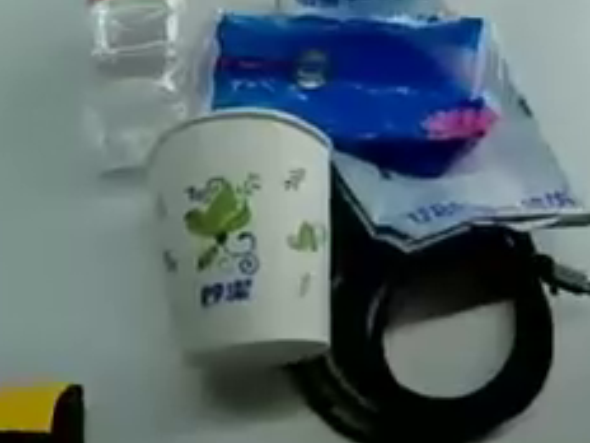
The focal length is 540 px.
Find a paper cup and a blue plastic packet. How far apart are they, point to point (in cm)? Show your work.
Paper cup: at (240, 176), depth ~ 17.6 cm
Blue plastic packet: at (385, 82), depth ~ 25.8 cm
Gap in the image plane ~ 6.7 cm
Depth gap = 25.8 - 17.6 = 8.2 cm
Total distance = sqrt(gap in the image plane**2 + depth gap**2) = sqrt(6.7**2 + 8.2**2) = 10.6 cm
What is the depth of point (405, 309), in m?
0.22
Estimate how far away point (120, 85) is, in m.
0.25
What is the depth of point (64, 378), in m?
0.18
